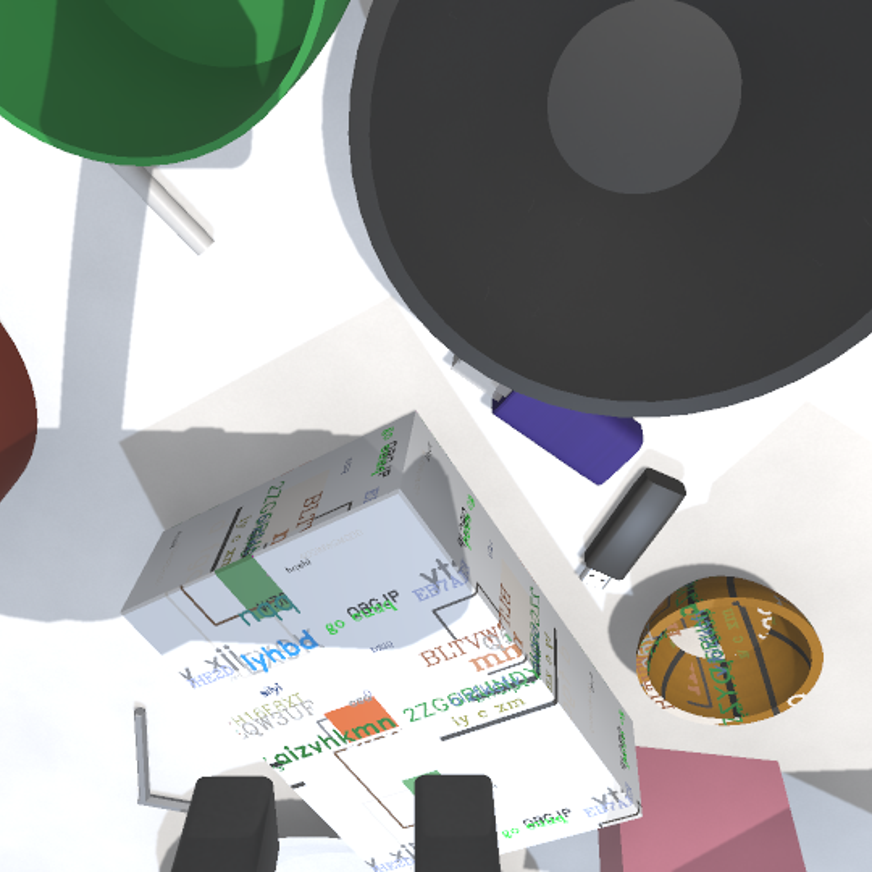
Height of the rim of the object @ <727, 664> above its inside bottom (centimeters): 1.7
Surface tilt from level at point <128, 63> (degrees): 85
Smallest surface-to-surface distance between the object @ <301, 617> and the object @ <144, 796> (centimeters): 5.9
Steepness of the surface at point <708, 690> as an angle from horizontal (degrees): 66
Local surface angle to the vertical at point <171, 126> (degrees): 1
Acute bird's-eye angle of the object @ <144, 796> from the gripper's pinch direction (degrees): 82
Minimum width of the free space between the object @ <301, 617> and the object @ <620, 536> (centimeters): 1.3
